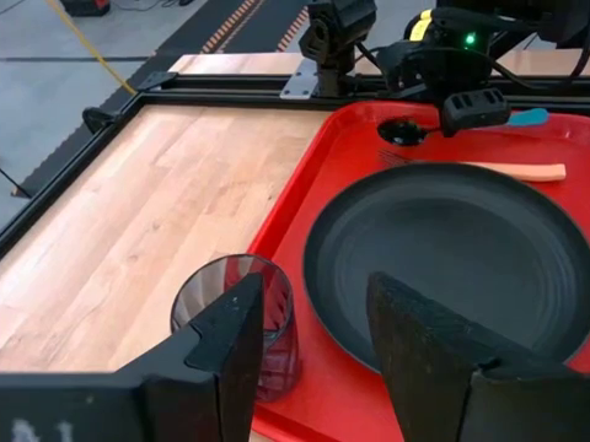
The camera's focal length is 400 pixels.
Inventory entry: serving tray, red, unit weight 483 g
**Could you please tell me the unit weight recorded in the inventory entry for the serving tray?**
483 g

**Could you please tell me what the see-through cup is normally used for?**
Drinking beverages

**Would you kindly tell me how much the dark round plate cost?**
Can't tell from the photo

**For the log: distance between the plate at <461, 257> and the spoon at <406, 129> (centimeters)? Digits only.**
21.0

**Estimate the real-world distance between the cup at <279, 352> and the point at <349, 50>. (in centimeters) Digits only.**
45.0

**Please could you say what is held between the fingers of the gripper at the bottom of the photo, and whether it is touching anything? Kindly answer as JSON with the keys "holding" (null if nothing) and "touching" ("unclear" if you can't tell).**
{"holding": null, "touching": "unclear"}

